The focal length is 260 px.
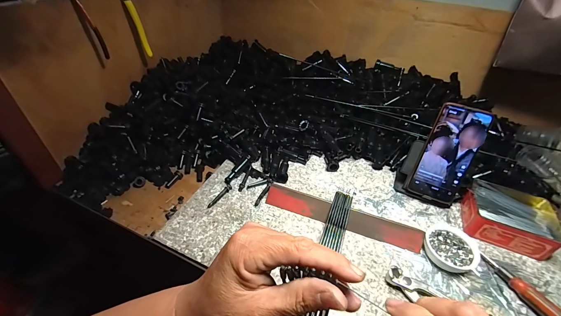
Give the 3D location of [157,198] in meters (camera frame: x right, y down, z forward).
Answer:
(-0.234, 0.077, 0.500)

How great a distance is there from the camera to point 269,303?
0.529 ft

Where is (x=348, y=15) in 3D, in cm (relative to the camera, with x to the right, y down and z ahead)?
(17.2, -36.3, 66.7)

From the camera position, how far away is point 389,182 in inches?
21.04

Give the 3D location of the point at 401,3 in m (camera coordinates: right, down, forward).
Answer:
(0.279, -0.356, 0.605)

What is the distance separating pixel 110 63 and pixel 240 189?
1.215 ft

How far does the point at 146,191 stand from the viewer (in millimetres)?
522

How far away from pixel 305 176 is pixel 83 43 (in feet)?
1.56

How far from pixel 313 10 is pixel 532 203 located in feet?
2.10

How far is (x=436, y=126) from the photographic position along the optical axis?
17.99 inches

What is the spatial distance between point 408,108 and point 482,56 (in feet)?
0.70

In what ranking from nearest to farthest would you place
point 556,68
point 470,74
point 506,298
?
point 506,298 < point 556,68 < point 470,74

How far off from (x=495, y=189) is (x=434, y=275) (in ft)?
0.74

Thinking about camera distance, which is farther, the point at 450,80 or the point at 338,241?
the point at 450,80

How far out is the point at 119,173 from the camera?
51.4 cm

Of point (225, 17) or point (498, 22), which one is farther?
point (225, 17)

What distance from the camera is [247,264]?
0.16 meters

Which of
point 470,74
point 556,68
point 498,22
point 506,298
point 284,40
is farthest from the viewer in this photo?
point 284,40

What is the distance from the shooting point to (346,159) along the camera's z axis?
581 mm

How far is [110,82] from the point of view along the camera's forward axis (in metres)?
0.54

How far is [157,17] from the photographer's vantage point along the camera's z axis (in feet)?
1.96

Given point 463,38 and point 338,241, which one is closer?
point 338,241

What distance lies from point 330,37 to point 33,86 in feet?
2.10
